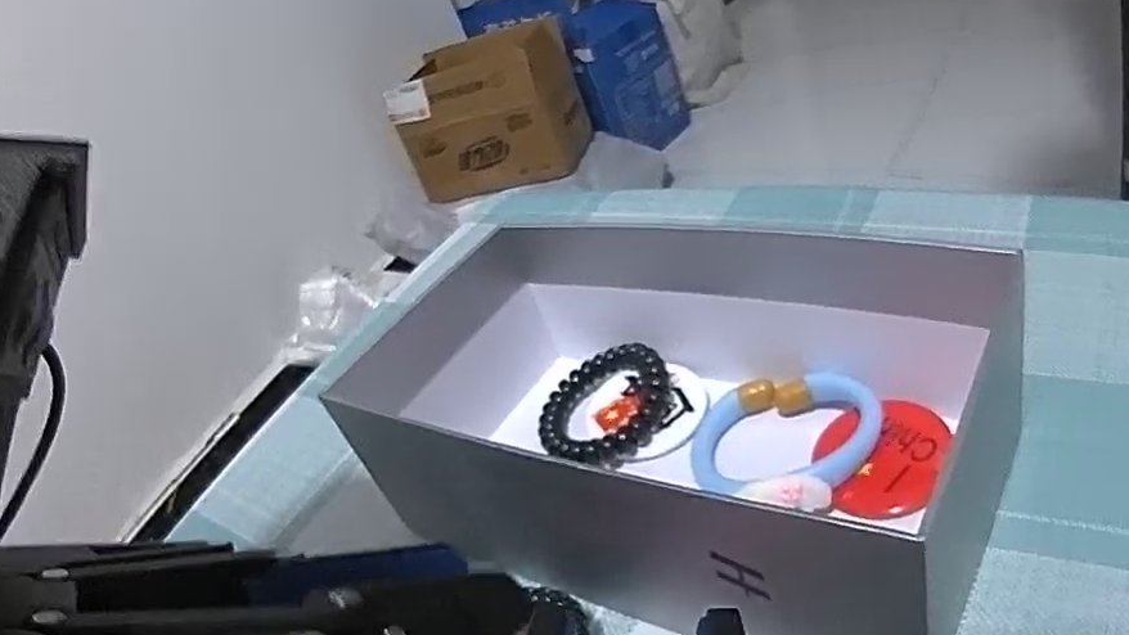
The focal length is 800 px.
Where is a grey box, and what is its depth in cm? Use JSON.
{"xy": [858, 603], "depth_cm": 14.9}
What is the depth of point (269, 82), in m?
1.018
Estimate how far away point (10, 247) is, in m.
0.088
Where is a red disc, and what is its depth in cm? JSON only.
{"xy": [900, 476], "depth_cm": 20.9}
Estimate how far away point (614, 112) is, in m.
1.306
